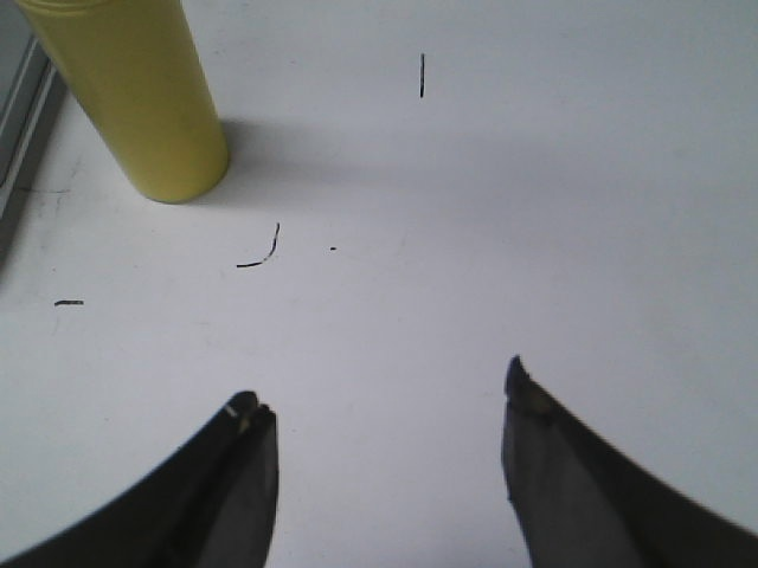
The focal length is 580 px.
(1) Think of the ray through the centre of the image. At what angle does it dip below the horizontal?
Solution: 67°
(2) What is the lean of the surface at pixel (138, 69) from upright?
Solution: 1°
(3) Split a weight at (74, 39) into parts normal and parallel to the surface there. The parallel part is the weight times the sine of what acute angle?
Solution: 89°
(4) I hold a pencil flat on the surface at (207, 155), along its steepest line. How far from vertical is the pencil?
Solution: 0°
